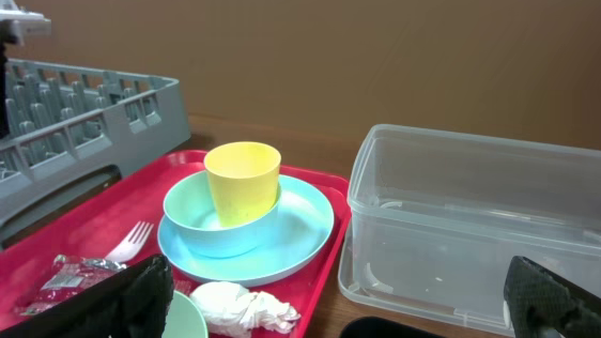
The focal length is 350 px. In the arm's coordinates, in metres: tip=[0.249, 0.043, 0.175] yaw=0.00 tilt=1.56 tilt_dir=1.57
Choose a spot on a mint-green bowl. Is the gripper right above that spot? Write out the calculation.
Mint-green bowl: pixel (188, 316)
Spot straight below the gripper: below the picture
Error right in the picture: about -0.097 m
Error up in the picture: about 0.095 m
Picture right, in the arm's axes = (cos(yaw), sin(yaw)) = (cos(0.00), sin(0.00)) = (1.000, 0.000)
Picture up, in the arm's axes = (-sin(yaw), cos(yaw)) = (0.000, 1.000)
Move = error right * picture right + error up * picture up = -0.097 * (1.000, 0.000) + 0.095 * (0.000, 1.000) = (-0.097, 0.095) m
New position = tip + move = (0.249, 0.043) + (-0.097, 0.095) = (0.152, 0.138) m
Distance to move = sqrt((-0.097)^2 + 0.095^2) = 0.136 m
Lined up (within 0.02 m)? 0.136 >= 0.02, so no
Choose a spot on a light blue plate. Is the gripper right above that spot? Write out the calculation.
Light blue plate: pixel (252, 269)
Spot straight below the gripper: below the picture
Error right in the picture: about -0.074 m
Error up in the picture: about 0.180 m
Picture right, in the arm's axes = (cos(yaw), sin(yaw)) = (cos(0.00), sin(0.00)) = (1.000, 0.000)
Picture up, in the arm's axes = (-sin(yaw), cos(yaw)) = (0.000, 1.000)
Move = error right * picture right + error up * picture up = -0.074 * (1.000, 0.000) + 0.180 * (0.000, 1.000) = (-0.074, 0.180) m
New position = tip + move = (0.249, 0.043) + (-0.074, 0.180) = (0.175, 0.223) m
Distance to move = sqrt((-0.074)^2 + 0.180^2) = 0.195 m
Lined up (within 0.02 m)? 0.195 >= 0.02, so no
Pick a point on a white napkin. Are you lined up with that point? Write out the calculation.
White napkin: pixel (239, 310)
Spot straight below the gripper: below the picture
Error right in the picture: about -0.069 m
Error up in the picture: about 0.114 m
Picture right, in the arm's axes = (cos(yaw), sin(yaw)) = (cos(0.00), sin(0.00)) = (1.000, 0.000)
Picture up, in the arm's axes = (-sin(yaw), cos(yaw)) = (0.000, 1.000)
Move = error right * picture right + error up * picture up = -0.069 * (1.000, 0.000) + 0.114 * (0.000, 1.000) = (-0.069, 0.114) m
New position = tip + move = (0.249, 0.043) + (-0.069, 0.114) = (0.180, 0.157) m
Distance to move = sqrt((-0.069)^2 + 0.114^2) = 0.133 m
Lined up (within 0.02 m)? 0.133 >= 0.02, so no
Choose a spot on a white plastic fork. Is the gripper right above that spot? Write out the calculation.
White plastic fork: pixel (126, 250)
Spot straight below the gripper: below the picture
Error right in the picture: about -0.203 m
Error up in the picture: about 0.193 m
Picture right, in the arm's axes = (cos(yaw), sin(yaw)) = (cos(0.00), sin(0.00)) = (1.000, 0.000)
Picture up, in the arm's axes = (-sin(yaw), cos(yaw)) = (0.000, 1.000)
Move = error right * picture right + error up * picture up = -0.203 * (1.000, 0.000) + 0.193 * (0.000, 1.000) = (-0.203, 0.193) m
New position = tip + move = (0.249, 0.043) + (-0.203, 0.193) = (0.046, 0.236) m
Distance to move = sqrt((-0.203)^2 + 0.193^2) = 0.280 m
Lined up (within 0.02 m)? 0.280 >= 0.02, so no
